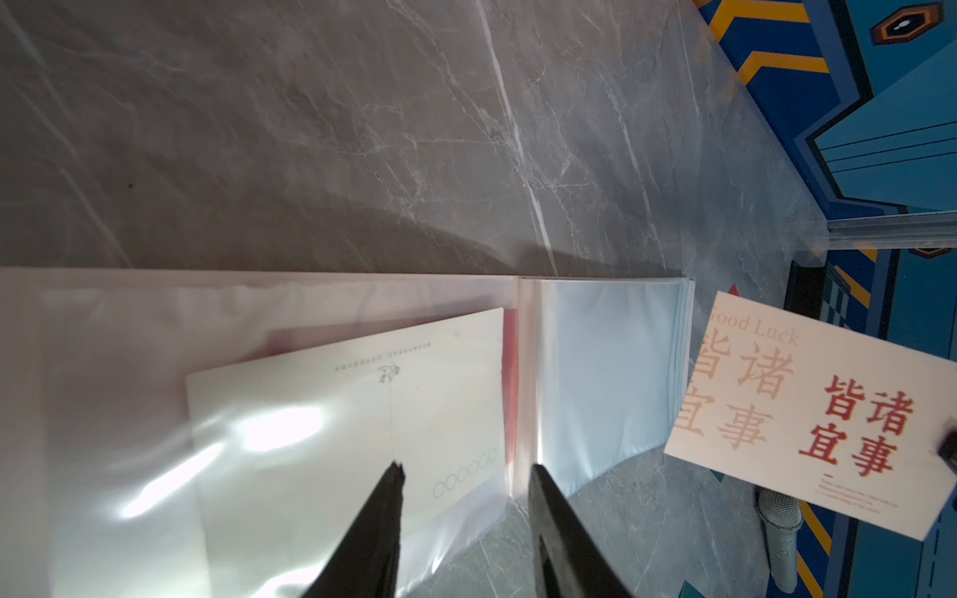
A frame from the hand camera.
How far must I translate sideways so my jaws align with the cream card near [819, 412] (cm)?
18.9 centimetres right, more or less.
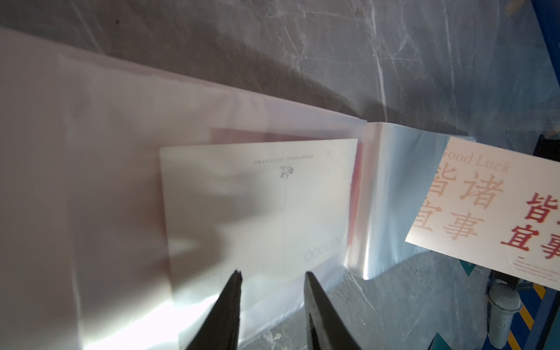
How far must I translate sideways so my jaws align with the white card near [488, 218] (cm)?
16.9 centimetres right, more or less.
